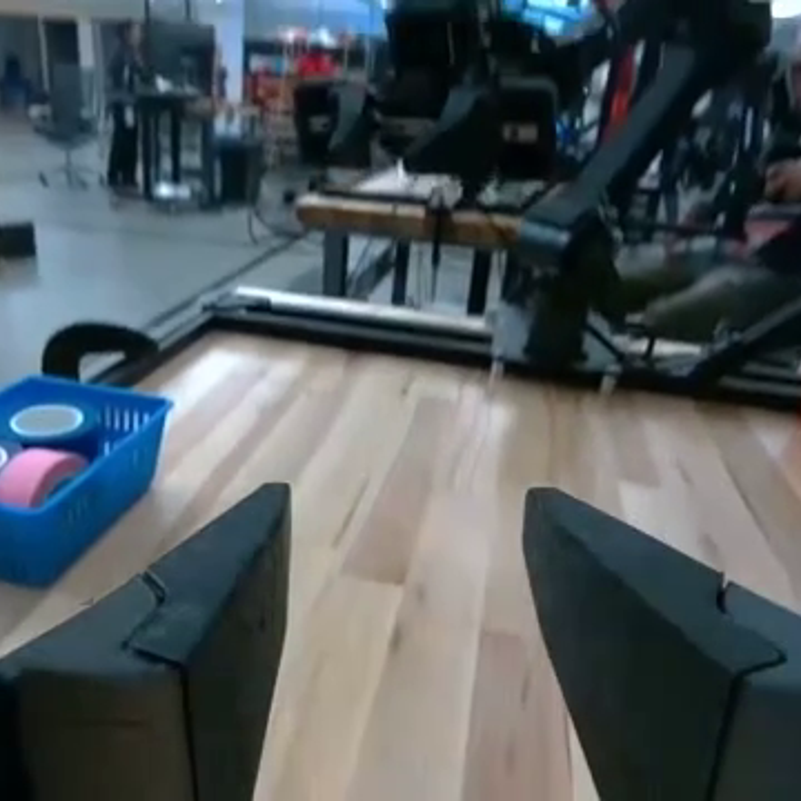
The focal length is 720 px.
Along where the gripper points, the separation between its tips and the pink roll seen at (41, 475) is 9.5 in.
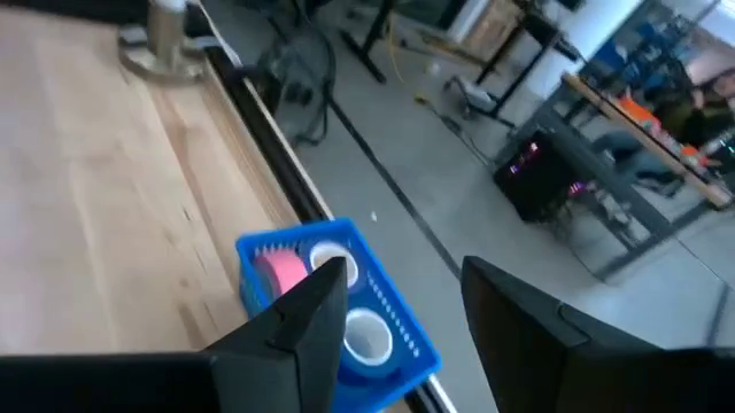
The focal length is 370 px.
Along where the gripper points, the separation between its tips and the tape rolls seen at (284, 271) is 5.6 in.
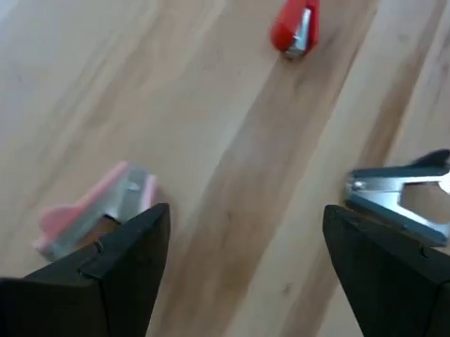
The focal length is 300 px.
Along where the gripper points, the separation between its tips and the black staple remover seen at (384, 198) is 2.1 in.
